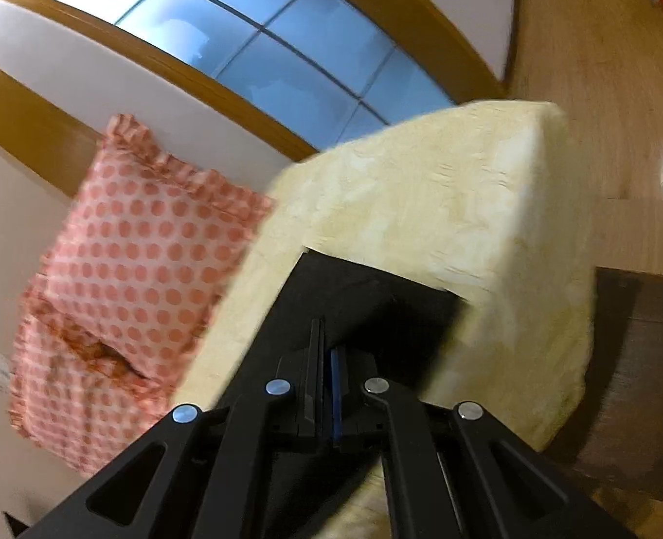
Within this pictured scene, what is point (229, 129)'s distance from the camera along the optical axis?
640mm

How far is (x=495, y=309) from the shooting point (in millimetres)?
125

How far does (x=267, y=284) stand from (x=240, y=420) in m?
0.29

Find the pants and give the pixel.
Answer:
(367, 295)

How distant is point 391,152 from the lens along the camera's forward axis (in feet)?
0.85

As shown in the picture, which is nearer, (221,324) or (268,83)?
(221,324)

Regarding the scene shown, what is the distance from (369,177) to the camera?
0.887 feet

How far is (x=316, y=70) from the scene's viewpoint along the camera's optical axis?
1.02m

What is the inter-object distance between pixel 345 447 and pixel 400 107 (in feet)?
4.70

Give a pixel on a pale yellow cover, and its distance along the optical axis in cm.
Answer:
(449,207), 16.9 cm

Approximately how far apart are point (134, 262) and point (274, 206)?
10.65 inches

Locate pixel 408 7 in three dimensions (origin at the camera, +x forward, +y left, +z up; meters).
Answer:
(0.910, -0.348, 1.138)

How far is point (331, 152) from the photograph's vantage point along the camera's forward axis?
38.9 cm

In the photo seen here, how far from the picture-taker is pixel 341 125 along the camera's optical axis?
1.12 m

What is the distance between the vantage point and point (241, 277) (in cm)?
45.8

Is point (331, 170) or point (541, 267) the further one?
point (331, 170)

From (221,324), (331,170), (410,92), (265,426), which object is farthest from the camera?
(410,92)

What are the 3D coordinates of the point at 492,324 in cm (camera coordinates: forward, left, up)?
(12.5, -7.5, -2.7)

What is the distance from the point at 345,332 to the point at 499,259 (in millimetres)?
83
